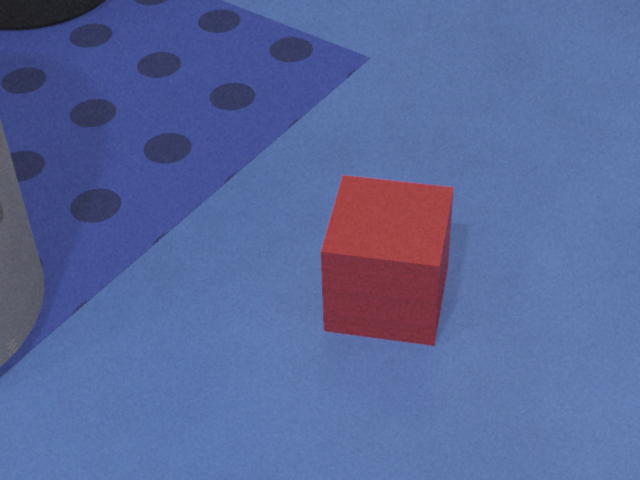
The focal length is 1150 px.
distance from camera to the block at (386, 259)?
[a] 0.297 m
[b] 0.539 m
a
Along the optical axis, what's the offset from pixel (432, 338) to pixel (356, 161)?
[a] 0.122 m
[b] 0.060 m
b
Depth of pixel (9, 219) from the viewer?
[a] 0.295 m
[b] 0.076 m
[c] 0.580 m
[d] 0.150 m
a
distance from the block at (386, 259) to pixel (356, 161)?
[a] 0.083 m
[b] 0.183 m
a
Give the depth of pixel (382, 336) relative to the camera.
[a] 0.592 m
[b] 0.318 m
b
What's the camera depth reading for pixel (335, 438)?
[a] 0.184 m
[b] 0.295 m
b
